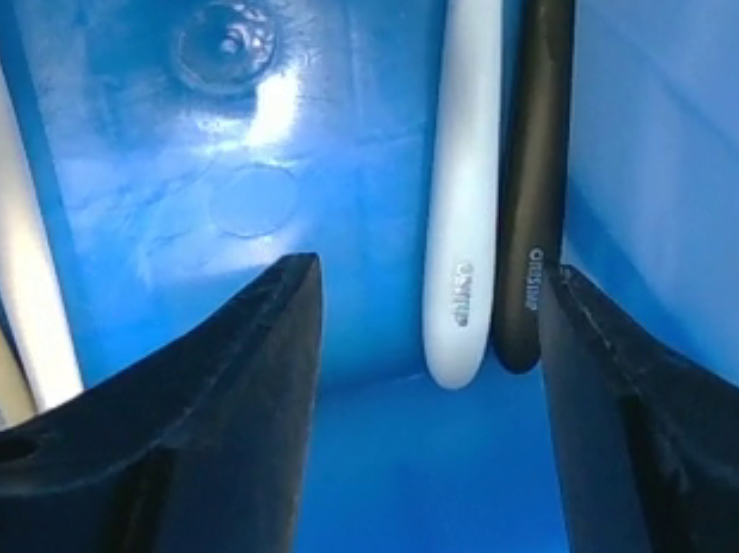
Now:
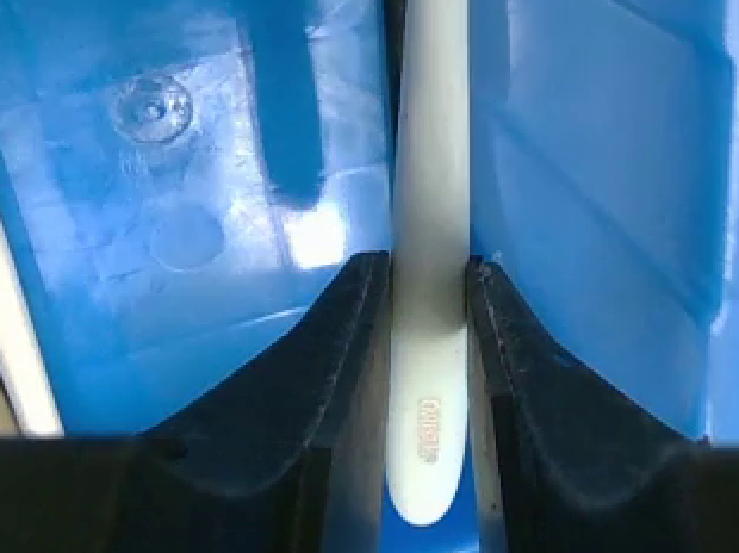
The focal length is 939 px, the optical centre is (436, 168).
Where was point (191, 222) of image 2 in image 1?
[261, 181]
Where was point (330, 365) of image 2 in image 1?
on the gripper
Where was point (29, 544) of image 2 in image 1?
on the gripper
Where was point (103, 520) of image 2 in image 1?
on the gripper
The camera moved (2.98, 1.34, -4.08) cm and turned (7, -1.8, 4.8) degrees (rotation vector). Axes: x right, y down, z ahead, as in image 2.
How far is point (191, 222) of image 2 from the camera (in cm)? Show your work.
In image 1: (261, 181)
Lens distortion: small
Without the rotation = (261, 181) rotated by (-7, 1.8, -4.8) degrees = (296, 310)
Shift in x = 296 - 191 = 105 px
Pixels from centre = 296 - 436 = -140 px
Depth = (focal length * move right - pixels from centre * move ahead) / shift = (939 * 2.98 - (-140) * (-4.08)) / 105 = (2798.22 - 571.2) / 105 = 2227.02 / 105 = 21.2 cm
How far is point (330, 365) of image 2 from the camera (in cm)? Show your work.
In image 1: it moves with the camera, so can't triangulate
Estimated depth ≈ 9.7 cm
